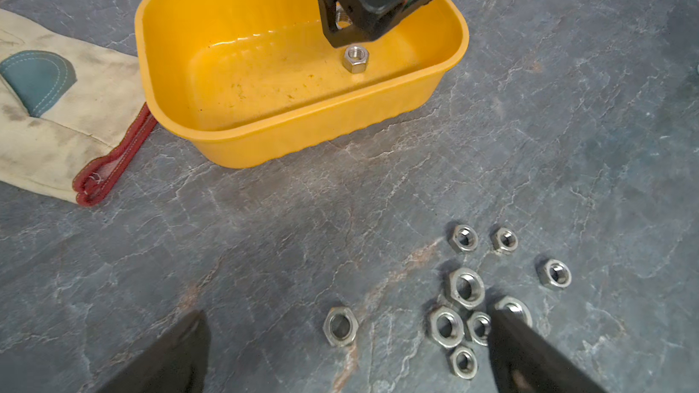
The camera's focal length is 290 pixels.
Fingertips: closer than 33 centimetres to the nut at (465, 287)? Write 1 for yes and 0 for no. 1
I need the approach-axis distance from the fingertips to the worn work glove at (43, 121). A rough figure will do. 16 centimetres from the fingertips.
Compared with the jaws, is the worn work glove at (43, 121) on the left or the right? Left!
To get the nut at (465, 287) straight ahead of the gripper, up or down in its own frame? You'd move down.
